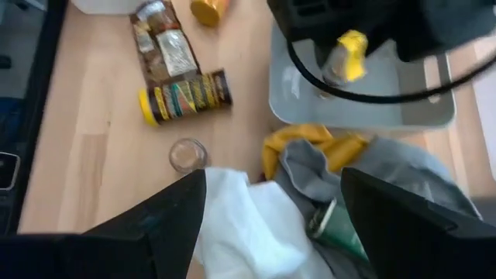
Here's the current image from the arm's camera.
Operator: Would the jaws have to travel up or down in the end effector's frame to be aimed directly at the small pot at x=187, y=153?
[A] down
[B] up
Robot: [A]
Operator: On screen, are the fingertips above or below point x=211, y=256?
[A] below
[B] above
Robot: [B]
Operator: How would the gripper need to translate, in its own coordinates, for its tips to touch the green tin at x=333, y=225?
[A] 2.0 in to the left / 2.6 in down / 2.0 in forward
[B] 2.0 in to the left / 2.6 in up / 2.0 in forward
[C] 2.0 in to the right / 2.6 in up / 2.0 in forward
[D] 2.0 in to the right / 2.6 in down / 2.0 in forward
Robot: [D]
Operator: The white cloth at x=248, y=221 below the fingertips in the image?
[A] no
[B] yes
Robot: [B]
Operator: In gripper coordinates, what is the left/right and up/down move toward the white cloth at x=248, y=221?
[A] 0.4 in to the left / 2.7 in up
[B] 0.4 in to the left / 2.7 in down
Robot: [B]
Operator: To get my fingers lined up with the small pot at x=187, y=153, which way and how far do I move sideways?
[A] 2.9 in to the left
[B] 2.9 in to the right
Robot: [A]
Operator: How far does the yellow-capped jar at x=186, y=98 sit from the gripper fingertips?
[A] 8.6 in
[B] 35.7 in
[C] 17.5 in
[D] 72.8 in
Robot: [A]
